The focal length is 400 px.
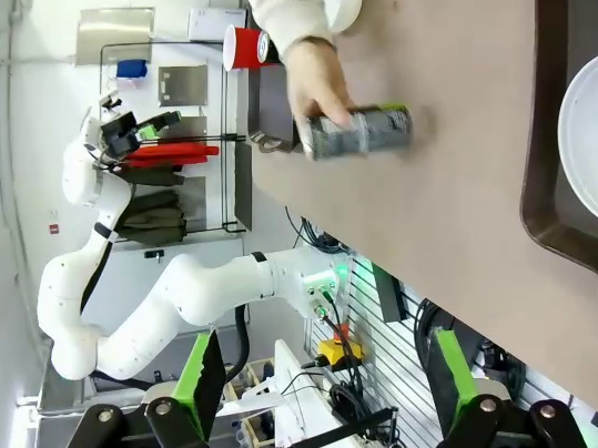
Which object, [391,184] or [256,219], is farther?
[256,219]

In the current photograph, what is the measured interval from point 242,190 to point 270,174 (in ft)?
10.59

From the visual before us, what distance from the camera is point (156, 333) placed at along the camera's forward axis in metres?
0.82

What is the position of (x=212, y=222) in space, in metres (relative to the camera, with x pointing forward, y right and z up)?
(4.195, -0.916, 0.019)

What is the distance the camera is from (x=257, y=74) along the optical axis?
0.93 m

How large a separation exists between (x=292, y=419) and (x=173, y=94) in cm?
322.6

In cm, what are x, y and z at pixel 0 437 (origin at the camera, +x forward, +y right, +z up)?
(230.5, -249.0, -173.2)

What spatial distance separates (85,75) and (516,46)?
378.4cm

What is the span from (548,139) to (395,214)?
0.25m

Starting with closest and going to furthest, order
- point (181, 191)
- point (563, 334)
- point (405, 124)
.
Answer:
point (563, 334)
point (405, 124)
point (181, 191)

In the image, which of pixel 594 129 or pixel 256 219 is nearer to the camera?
pixel 594 129

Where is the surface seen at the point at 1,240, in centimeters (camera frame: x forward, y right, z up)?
(295.5, -271.0, -13.1)

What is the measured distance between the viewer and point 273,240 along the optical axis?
3.60m

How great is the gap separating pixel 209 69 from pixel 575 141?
12.481ft

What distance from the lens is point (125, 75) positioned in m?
3.24

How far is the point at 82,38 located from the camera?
303.3 centimetres

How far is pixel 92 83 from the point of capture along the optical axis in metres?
3.22

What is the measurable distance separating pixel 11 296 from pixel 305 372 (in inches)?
134.15

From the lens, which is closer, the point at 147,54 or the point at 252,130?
the point at 252,130

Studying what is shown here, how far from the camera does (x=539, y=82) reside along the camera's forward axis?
0.877 feet

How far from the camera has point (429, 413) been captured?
681 millimetres

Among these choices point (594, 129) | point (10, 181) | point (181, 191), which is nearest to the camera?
point (594, 129)

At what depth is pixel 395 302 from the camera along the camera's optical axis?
0.76m
